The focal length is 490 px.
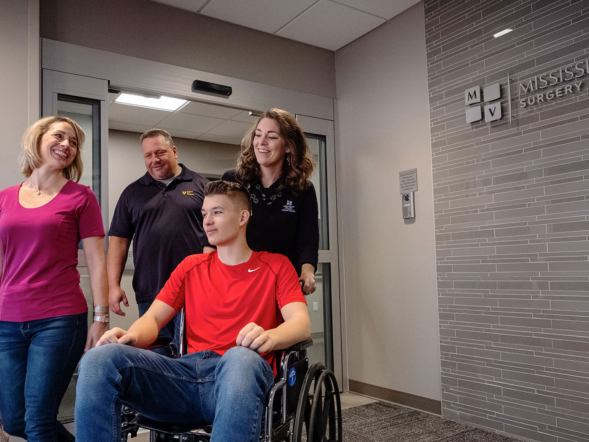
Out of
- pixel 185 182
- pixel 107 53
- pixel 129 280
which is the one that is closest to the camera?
pixel 185 182

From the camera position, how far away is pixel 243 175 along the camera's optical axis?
2.06 meters

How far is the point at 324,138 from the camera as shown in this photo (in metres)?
4.08

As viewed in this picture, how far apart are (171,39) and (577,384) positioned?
3.16 metres

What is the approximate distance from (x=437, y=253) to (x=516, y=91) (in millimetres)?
1079

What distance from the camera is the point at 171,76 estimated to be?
3275 millimetres

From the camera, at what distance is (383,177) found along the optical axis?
3675 millimetres

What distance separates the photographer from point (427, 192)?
3345 mm

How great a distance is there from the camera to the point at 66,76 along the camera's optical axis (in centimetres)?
283

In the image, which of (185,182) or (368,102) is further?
(368,102)

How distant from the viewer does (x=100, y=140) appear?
9.56ft

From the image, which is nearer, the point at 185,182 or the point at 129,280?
the point at 185,182

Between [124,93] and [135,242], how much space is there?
1.26 m

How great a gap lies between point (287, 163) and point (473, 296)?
1.62 m

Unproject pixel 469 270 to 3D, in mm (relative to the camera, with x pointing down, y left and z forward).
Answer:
(305, -1069, 3045)

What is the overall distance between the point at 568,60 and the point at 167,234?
2244mm

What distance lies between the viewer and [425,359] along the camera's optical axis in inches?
131

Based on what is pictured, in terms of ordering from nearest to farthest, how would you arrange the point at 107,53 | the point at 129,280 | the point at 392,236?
the point at 107,53 < the point at 392,236 < the point at 129,280

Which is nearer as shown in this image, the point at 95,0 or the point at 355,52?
the point at 95,0

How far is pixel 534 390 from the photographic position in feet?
8.84

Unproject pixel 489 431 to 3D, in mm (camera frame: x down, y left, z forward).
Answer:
(1218, -1127, 2886)

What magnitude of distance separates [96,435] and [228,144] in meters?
4.24

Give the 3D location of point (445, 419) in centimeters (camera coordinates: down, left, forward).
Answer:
(125, -95, 313)
